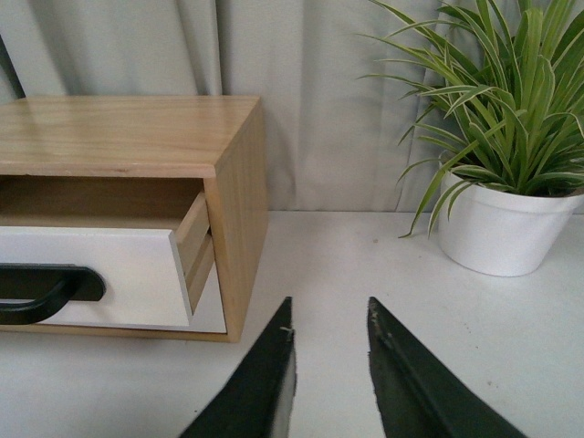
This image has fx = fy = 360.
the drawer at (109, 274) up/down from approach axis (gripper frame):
down 79 mm
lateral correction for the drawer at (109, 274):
left
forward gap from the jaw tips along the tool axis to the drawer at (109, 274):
113 mm
